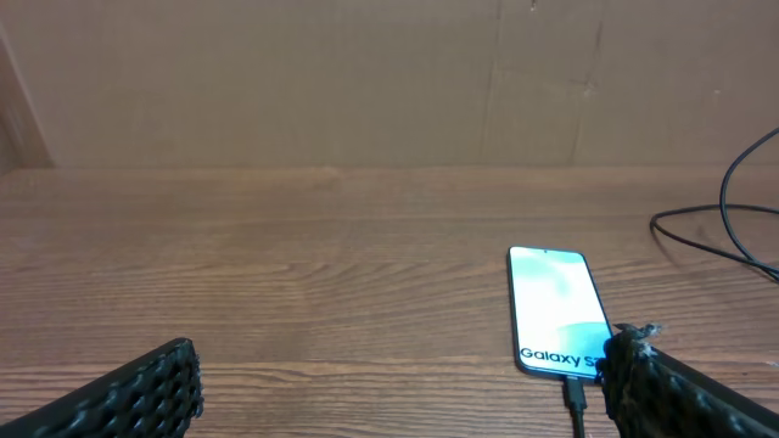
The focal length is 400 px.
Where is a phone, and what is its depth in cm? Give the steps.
Pixel: (558, 315)
Opposite edges: (513, 316), (603, 309)
Size in the image = sqrt((603 - 513)**2 + (316 - 309)**2) = 90 px
True size ~ 7.9 cm
Depth = focal length * true size / size in the image = 400 * 7.9 / 90 = 35.1 cm
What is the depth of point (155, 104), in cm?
57.1
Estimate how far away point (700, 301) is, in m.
0.355
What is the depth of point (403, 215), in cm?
48.8
